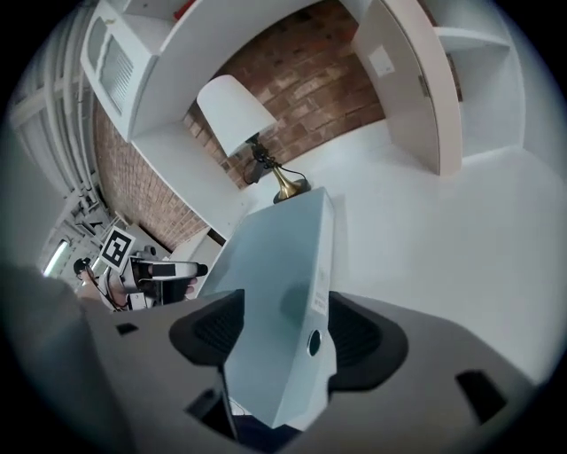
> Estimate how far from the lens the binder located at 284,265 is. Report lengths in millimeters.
About 172 mm.
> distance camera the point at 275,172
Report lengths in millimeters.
About 374 mm.
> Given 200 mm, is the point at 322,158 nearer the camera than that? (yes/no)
No.
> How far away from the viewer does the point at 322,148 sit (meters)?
About 0.404 m.
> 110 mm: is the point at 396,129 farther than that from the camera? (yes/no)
Yes.
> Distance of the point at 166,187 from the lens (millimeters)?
About 808 mm.
